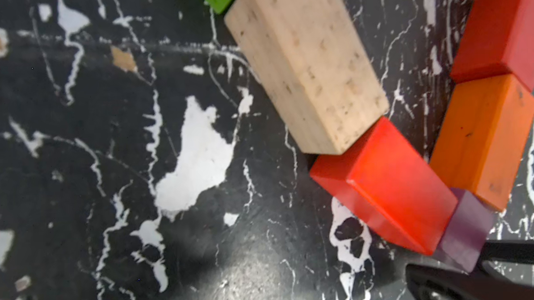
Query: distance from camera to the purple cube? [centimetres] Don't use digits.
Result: fourteen centimetres
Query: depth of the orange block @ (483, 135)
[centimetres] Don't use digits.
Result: fourteen centimetres
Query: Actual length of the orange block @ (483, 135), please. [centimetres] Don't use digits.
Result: five centimetres
